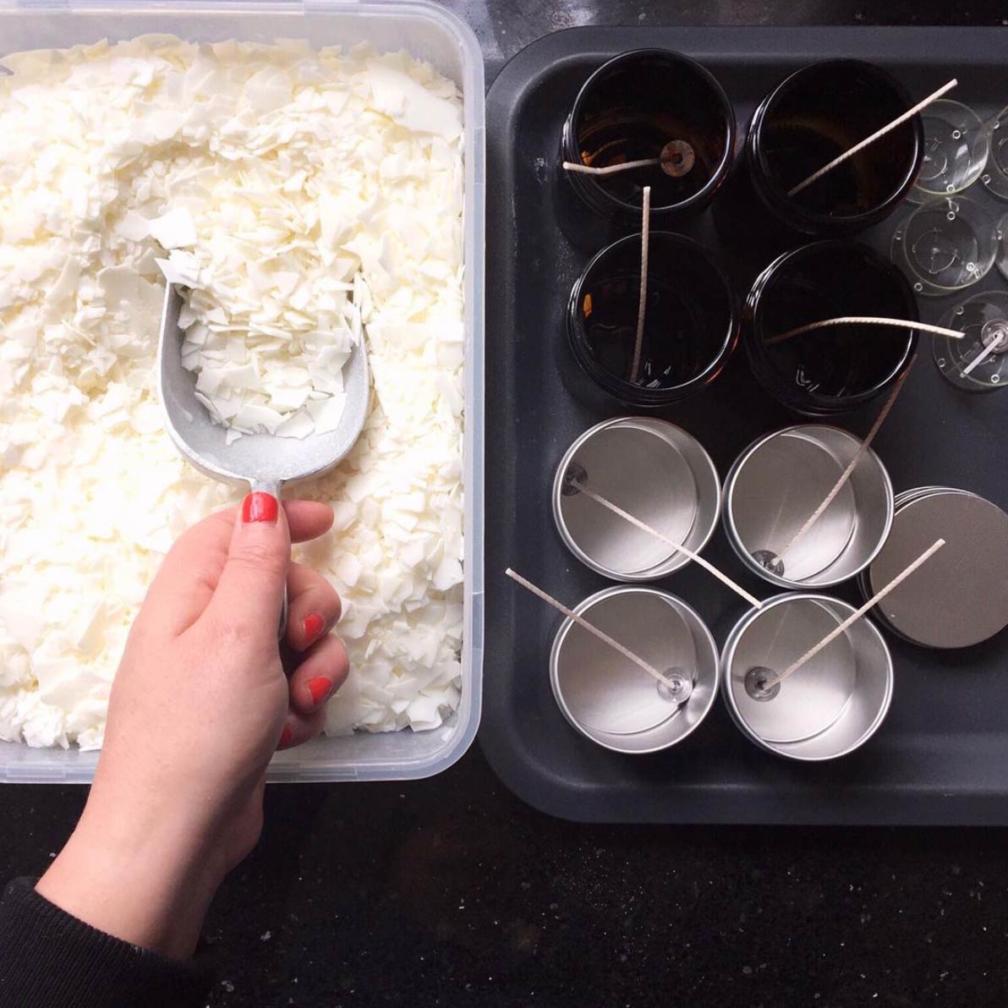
[request] Range to the silver metal tin at (x=622, y=682)? Give it in mm. Return JSON.
[reply] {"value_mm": 563}
[request] Can you tell how far the metal scoop at (x=251, y=450) is from the camera? Give it in mm. Return JSON.
[reply] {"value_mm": 539}
[request] distance from camera to the aluminum candle tin at (x=815, y=687)? Give it in mm. Return JSON.
[reply] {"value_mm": 568}
[request] Distance of the candle wick at (x=642, y=280) from the lens? Give it in mm. Return JSON.
[reply] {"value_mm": 523}
